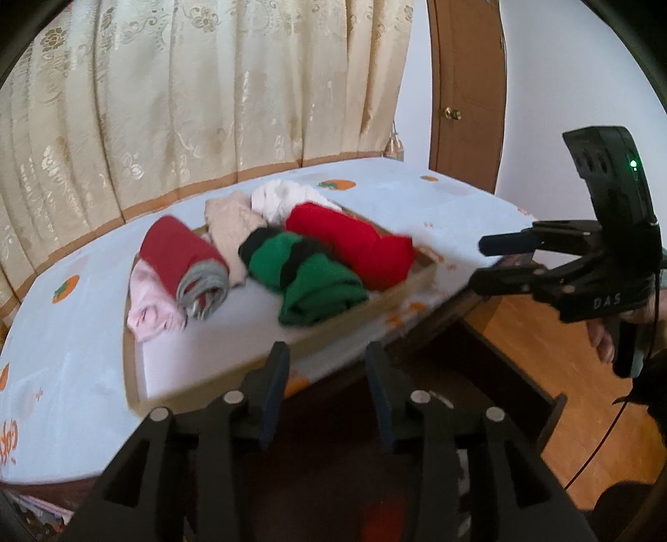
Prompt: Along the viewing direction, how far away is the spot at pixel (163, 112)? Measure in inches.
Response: 15.1 in

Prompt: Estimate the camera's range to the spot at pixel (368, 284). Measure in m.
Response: 0.238 m

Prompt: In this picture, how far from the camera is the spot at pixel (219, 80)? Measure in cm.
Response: 40.9 cm

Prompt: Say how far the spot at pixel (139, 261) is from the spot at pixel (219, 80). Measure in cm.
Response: 47.0 cm

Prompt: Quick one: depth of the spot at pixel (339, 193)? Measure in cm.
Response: 48.2 cm

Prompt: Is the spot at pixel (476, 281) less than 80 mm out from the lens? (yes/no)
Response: no

